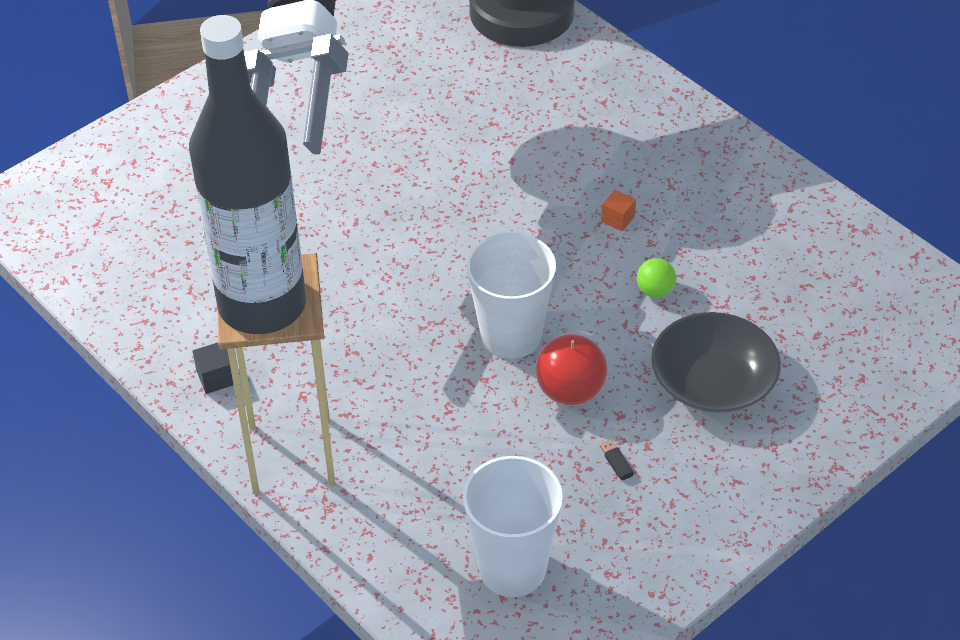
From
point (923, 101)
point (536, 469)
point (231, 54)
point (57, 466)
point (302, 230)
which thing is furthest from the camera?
point (923, 101)

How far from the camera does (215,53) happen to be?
1.386 meters

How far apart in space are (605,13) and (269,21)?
1458mm

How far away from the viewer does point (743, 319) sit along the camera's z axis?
6.070 ft

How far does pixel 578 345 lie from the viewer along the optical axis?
5.864 ft

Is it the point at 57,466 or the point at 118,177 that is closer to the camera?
the point at 118,177

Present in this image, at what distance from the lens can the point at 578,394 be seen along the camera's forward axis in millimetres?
1783

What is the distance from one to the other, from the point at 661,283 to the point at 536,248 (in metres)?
0.141

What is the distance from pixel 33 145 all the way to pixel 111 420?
1.909ft

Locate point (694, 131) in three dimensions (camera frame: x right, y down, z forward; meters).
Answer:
(0.234, -0.206, 2.067)

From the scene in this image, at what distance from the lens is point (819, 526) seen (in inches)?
68.70

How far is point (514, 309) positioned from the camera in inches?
70.41

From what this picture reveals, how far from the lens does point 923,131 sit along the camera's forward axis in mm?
2978

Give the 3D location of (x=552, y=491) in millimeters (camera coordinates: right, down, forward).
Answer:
(63, 148, 1635)

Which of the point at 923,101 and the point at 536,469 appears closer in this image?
the point at 536,469

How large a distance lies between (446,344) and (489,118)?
327 mm

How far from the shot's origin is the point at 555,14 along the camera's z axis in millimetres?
2144
